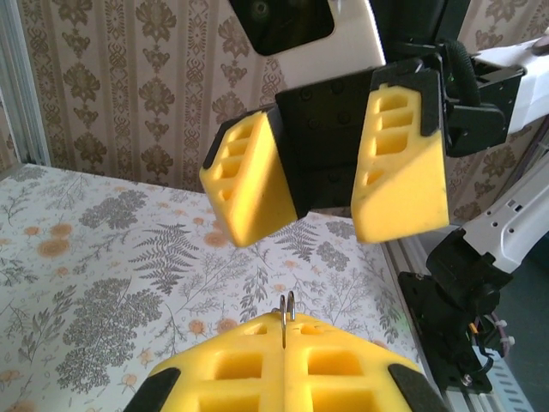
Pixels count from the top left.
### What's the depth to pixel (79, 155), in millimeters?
714 millimeters

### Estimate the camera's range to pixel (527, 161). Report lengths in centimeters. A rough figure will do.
68 centimeters

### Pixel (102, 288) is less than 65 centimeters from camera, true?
yep

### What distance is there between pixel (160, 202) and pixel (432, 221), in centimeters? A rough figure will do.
58 centimeters

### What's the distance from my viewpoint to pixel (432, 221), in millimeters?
107 millimeters

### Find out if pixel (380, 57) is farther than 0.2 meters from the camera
nope

